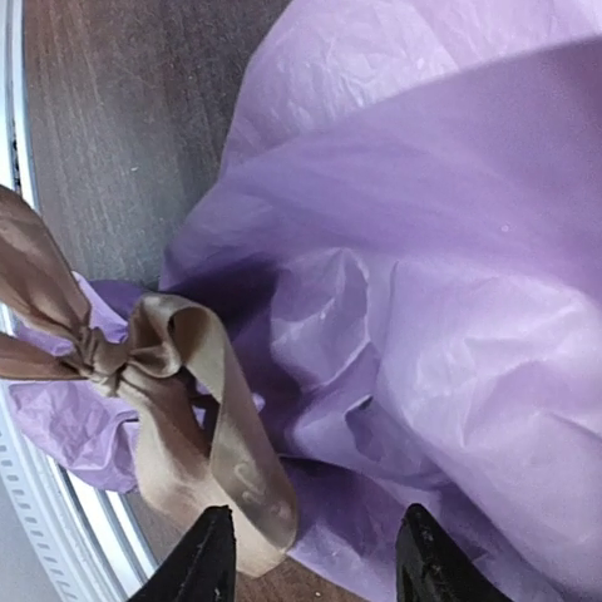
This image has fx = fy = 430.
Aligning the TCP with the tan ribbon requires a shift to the left.
